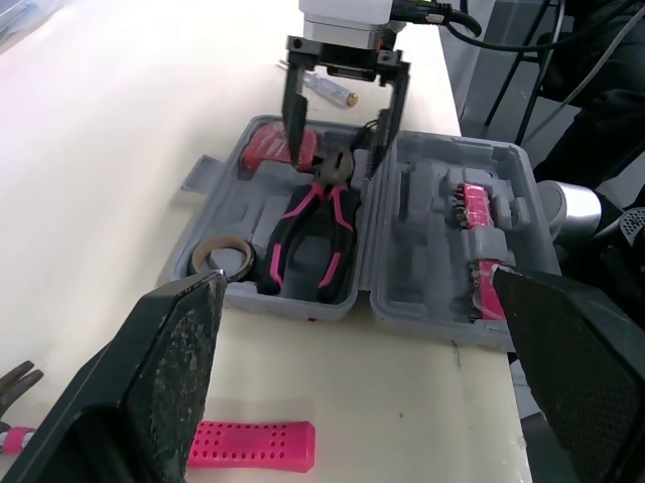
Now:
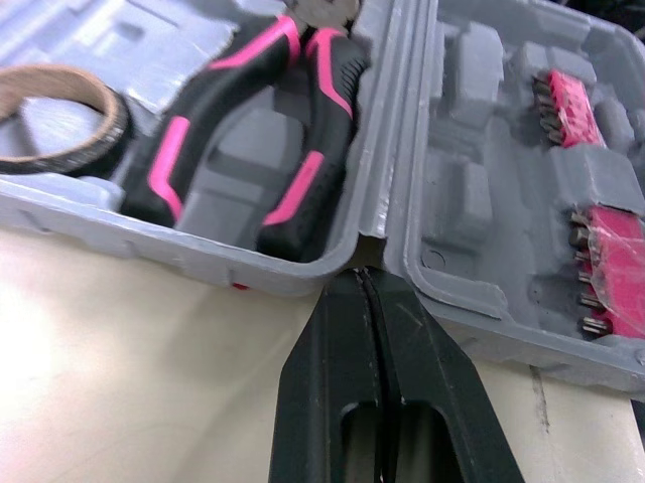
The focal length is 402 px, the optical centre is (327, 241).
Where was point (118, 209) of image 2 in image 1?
[258, 292]
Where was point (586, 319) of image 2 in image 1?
[470, 315]
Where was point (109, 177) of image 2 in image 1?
[252, 280]
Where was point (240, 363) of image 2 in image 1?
[316, 351]
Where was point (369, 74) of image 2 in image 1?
[360, 209]
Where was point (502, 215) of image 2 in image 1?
[434, 270]
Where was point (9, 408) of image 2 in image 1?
[232, 374]
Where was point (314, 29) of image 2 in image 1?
[331, 186]
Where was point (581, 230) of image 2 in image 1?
[472, 272]
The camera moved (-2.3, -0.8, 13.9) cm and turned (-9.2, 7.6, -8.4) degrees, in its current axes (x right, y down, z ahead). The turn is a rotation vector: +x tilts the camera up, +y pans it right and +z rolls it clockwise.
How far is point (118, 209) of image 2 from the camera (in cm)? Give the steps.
In image 1: (258, 292)
Lens distortion: small
Without the rotation = (258, 292) rotated by (9.2, -7.6, 8.4) degrees = (200, 213)
Shift in x = 200 - 118 = 82 px
Pixels from centre = 200 - 327 = -127 px
Depth = (focal length * move right - pixels from centre * move ahead) / shift = (402 * (-2.3) - (-127) * 13.9) / 82 = (-924.6 - (-1765.3)) / 82 = 840.7 / 82 = 10.3 cm
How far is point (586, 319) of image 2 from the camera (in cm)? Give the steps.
In image 1: (470, 315)
Lens distortion: small
Without the rotation = (470, 315) rotated by (9.2, -7.6, 8.4) degrees = (403, 263)
Shift in x = 403 - 586 = -183 px
Pixels from centre = 403 - 327 = 76 px
Depth = (focal length * move right - pixels from centre * move ahead) / shift = (402 * (-2.3) - 76 * 13.9) / (-183) = (-924.6 - 1056.4) / (-183) = -1981 / (-183) = 10.8 cm
